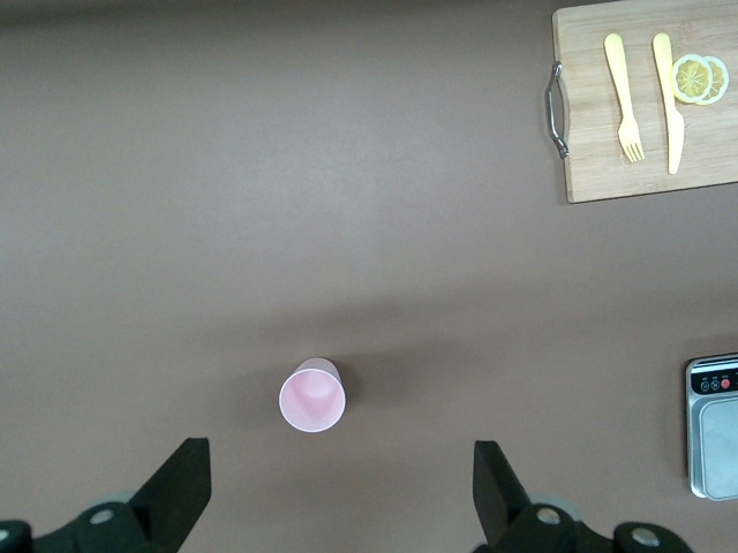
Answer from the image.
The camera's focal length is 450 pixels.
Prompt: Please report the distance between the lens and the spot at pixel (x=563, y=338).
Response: It's roughly 0.611 m from the lens.

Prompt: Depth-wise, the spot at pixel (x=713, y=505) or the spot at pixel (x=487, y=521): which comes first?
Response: The nearer one is the spot at pixel (x=487, y=521).

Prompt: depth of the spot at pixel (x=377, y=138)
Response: The spot at pixel (x=377, y=138) sits about 0.567 m away.

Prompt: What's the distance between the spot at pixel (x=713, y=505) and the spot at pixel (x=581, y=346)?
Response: My estimate is 0.321 m.

